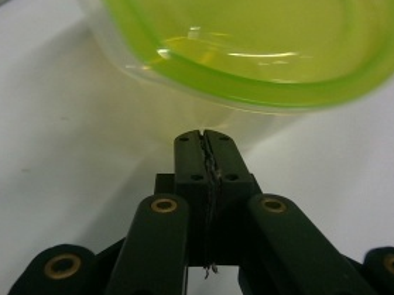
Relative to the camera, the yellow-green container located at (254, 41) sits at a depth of 17 cm.
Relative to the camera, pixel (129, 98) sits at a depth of 14 cm.
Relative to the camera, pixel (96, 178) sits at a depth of 12 cm.
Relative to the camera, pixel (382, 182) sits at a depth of 15 cm.
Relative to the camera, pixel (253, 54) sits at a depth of 17 cm.
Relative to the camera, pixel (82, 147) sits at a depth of 13 cm.
